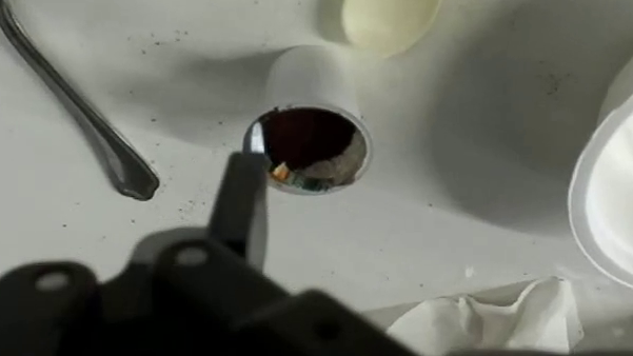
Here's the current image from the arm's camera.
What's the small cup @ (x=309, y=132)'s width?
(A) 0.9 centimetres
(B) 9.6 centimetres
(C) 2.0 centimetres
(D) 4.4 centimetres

D

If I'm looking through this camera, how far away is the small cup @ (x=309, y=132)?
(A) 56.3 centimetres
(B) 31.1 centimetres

B

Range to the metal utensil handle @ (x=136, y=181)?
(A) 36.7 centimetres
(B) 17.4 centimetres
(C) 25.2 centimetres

A

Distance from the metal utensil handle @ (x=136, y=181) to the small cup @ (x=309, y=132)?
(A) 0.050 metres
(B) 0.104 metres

B

